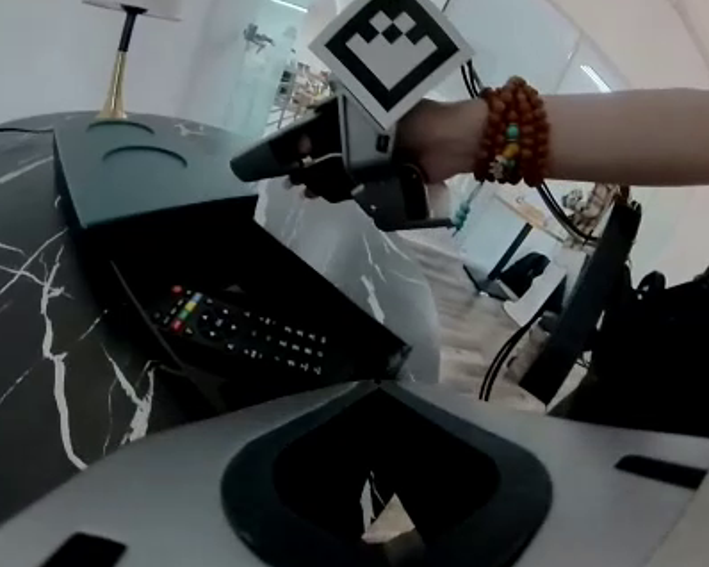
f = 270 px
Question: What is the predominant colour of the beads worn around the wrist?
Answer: Reddish-brown.

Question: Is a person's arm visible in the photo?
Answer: Yes, it is.

Question: Need depth of the spot at [136, 357] from the camera. Answer in centimeters.
Answer: Roughly 15.5 centimeters

Question: Please tell me whether the spot at [505, 304] or the remote control at [243, 327] is farther from the camera.
Answer: The spot at [505, 304]

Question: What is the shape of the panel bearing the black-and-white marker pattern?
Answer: The panel is square.

Question: For this image, determine the depth of the spot at [428, 157]. Answer in centimeters.
Answer: Roughly 16.1 centimeters

